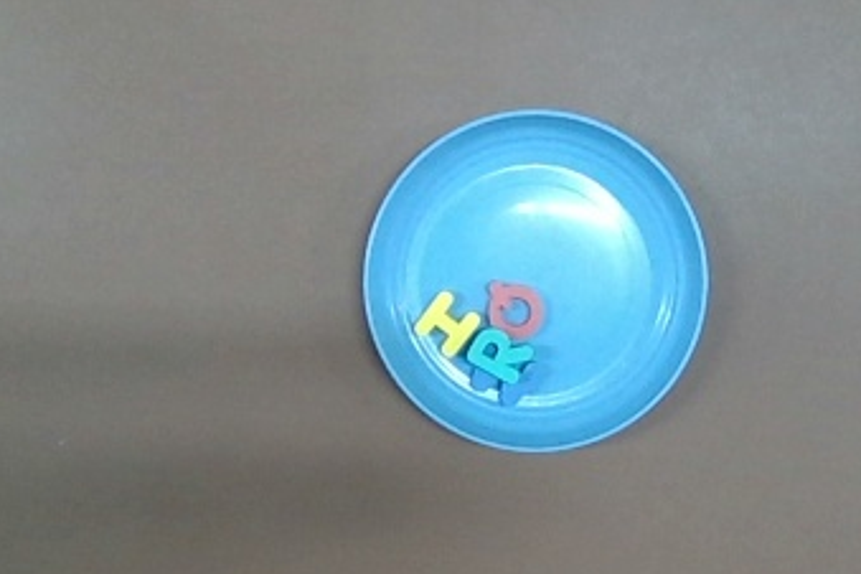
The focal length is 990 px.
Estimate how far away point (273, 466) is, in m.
0.609
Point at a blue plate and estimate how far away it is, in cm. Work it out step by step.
Pixel: (537, 262)
Edge pixels: (364, 281), (707, 281)
Size in pixels = 707 - 364 = 343 px
Physical size ≈ 19.7 cm
Depth = focal length · physical size / size in pixels = 990 · 19.7 / 343 = 56.9 cm
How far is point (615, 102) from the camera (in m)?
0.575
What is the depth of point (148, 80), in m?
0.585
